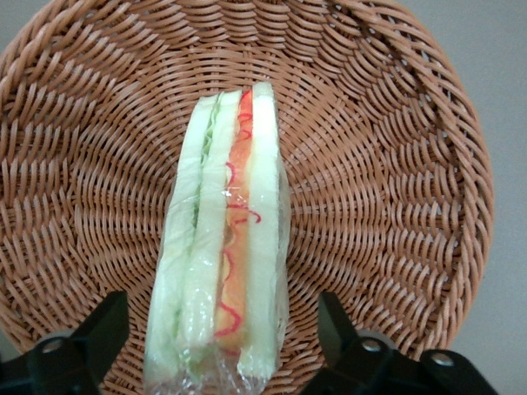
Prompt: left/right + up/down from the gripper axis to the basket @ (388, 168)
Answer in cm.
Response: Right: 10.2 centimetres / up: 5.7 centimetres.

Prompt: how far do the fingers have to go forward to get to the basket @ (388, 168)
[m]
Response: ~0.065 metres.

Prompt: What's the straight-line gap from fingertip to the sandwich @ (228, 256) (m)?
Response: ~0.042 metres.

